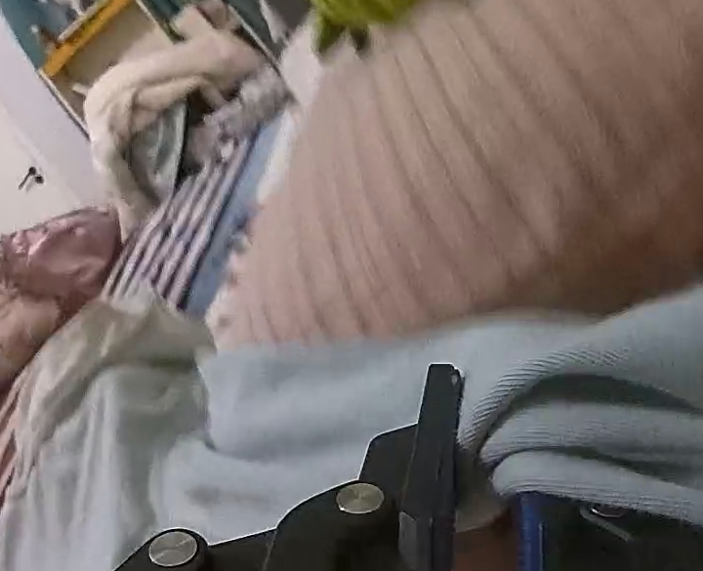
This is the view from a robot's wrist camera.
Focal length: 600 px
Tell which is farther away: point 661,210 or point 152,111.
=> Between point 661,210 and point 152,111, the one lying at greater depth is point 152,111.
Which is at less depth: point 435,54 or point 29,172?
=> Of point 435,54 and point 29,172, the one in front from the camera's view is point 435,54.
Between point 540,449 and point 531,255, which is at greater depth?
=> Of point 540,449 and point 531,255, the more remote from the camera is point 531,255.
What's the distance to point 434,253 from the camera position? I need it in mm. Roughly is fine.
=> The picture puts point 434,253 at a depth of 195 mm.
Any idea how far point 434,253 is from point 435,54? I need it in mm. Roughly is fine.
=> As the crow flies, point 434,253 to point 435,54 is 78 mm.
